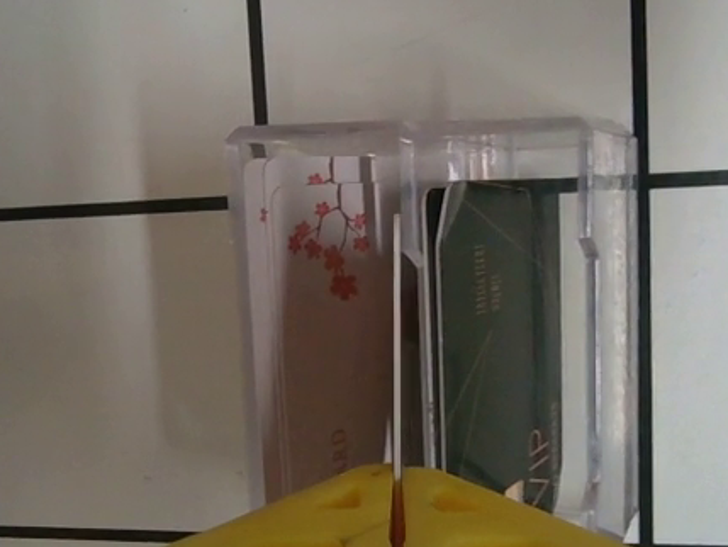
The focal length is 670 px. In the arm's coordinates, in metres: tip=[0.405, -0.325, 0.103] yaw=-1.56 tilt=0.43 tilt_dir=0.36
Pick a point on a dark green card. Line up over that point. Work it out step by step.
Dark green card: pixel (503, 337)
Where the gripper would land: (426, 420)
Offset right in the image: about 0.015 m
Offset up in the image: about 0.013 m
Image right, in the arm's axes = (cos(yaw), sin(yaw)) = (cos(-1.56), sin(-1.56)) = (0.011, -1.000)
Image up, in the arm's axes = (-sin(yaw), cos(yaw)) = (1.000, 0.011)
Move = offset right * image right + offset up * image up = 0.015 * (0.011, -1.000) + 0.013 * (1.000, 0.011) = (0.013, -0.015) m
Goal = tip + move = (0.405, -0.325) + (0.013, -0.015) = (0.418, -0.340) m
Distance to move = sqrt(0.013^2 + (-0.015)^2) = 0.01985 m
Lined up before the move (within 0.02 m)? 0.01985 < 0.02, so yes
